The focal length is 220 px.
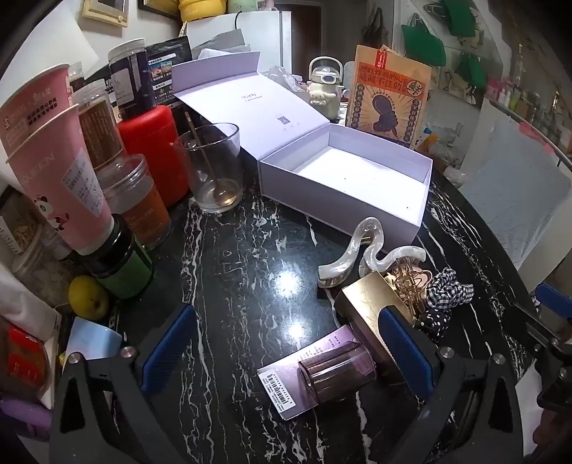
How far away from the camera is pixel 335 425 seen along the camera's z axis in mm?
133

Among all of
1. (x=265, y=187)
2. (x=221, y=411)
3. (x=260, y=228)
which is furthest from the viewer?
(x=265, y=187)

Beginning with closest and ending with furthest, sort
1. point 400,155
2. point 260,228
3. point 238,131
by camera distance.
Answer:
point 238,131 < point 260,228 < point 400,155

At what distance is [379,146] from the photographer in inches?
14.62

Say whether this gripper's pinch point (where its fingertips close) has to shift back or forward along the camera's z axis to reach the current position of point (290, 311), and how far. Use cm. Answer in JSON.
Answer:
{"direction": "forward", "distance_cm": 7.9}

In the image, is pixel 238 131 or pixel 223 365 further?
pixel 238 131

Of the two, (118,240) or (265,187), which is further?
(265,187)

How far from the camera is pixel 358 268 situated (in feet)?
0.754

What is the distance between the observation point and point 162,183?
0.916 feet

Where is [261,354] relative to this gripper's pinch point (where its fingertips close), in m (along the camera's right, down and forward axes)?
(-0.022, 0.068, 0.050)

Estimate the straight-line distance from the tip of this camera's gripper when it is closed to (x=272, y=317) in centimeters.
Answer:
8.5

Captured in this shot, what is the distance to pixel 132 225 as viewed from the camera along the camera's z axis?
0.217 meters

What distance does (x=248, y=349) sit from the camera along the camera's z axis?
7.22 inches

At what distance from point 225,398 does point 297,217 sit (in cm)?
23.3

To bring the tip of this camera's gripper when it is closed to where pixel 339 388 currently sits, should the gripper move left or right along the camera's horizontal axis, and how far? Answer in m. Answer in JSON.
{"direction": "right", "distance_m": 0.036}

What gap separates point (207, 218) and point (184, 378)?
0.694 feet

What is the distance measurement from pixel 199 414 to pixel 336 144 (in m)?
0.494

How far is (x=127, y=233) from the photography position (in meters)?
0.192

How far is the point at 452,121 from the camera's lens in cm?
147.5

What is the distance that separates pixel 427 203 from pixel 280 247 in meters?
0.272

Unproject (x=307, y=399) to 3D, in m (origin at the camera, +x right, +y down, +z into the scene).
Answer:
(0.018, 0.125, 0.139)

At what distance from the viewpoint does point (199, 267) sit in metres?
0.243

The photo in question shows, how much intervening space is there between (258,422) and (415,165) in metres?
0.452

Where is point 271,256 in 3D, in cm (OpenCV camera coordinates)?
(-1.6, 1.8, 25.3)

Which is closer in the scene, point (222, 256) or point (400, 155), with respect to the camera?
point (222, 256)

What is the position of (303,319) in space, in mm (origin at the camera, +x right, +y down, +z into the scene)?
(18, 76, 203)

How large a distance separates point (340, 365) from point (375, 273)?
0.095m
